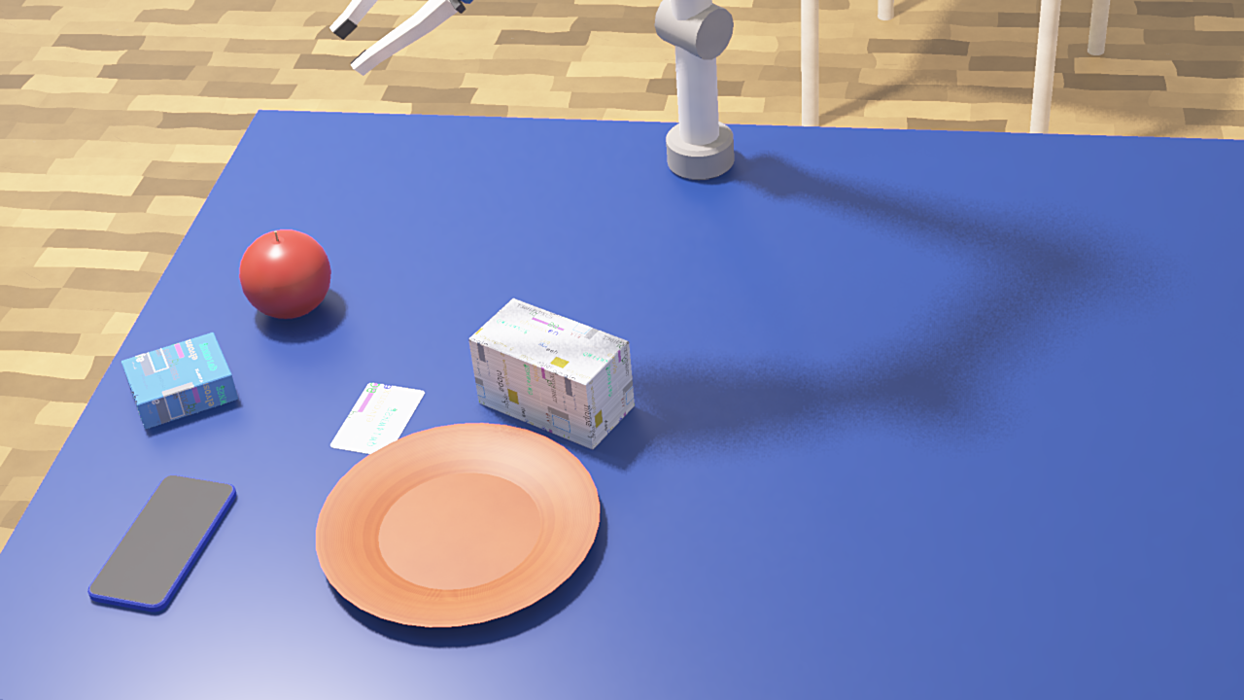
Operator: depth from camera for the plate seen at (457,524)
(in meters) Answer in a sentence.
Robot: The depth is 1.46 meters.
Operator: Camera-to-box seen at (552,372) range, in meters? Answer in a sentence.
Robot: Its depth is about 1.49 meters.
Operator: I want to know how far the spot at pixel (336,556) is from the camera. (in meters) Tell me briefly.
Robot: 1.43 meters, roughly.
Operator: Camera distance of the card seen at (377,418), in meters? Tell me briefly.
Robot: Maybe 1.57 meters.
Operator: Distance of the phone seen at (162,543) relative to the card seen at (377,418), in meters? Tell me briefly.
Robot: Looks like 0.22 meters.
